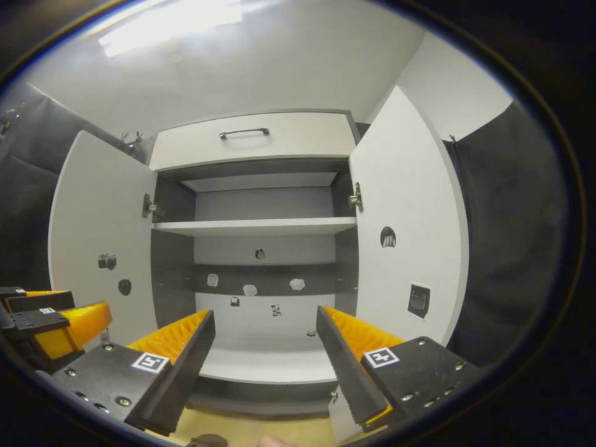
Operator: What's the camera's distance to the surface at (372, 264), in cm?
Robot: 32.9cm.
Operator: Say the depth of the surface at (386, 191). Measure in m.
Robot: 0.277m.
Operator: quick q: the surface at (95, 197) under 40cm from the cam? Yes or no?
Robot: Yes.
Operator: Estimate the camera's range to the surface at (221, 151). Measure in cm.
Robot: 39.4cm.
